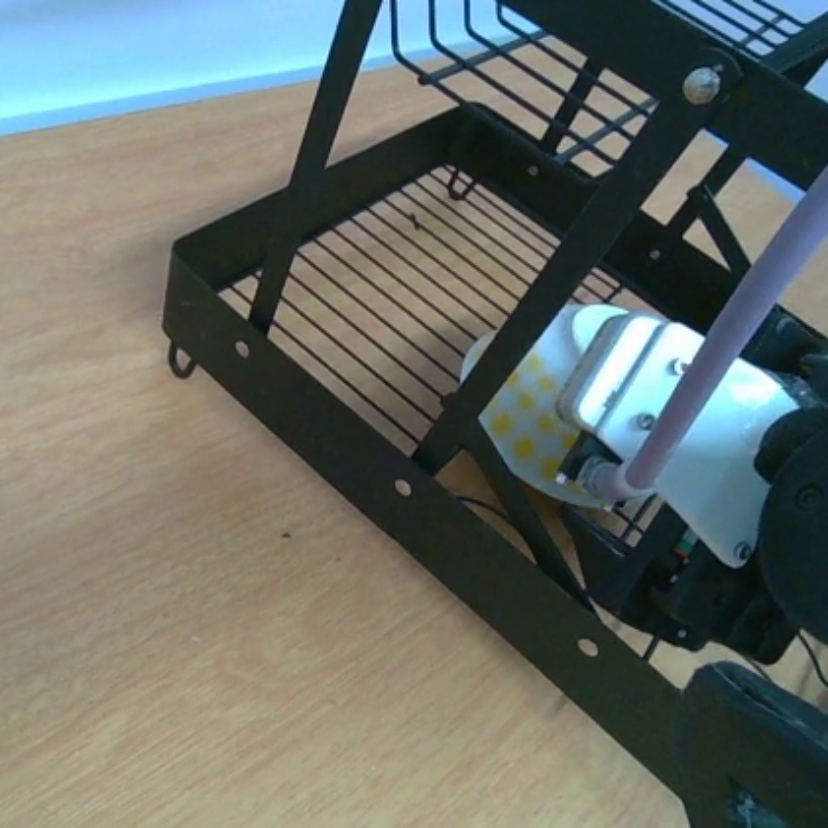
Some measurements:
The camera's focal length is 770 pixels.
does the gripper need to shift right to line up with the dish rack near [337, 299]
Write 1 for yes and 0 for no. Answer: 1
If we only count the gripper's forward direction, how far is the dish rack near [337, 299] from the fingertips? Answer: roughly 38.2 cm
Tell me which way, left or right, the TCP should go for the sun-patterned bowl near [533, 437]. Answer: right
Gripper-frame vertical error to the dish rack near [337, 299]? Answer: down: 6.0 cm
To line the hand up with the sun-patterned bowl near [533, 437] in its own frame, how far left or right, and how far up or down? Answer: right: 10.6 cm, down: 9.4 cm
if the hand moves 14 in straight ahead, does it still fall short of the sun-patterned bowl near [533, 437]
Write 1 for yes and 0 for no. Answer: 0
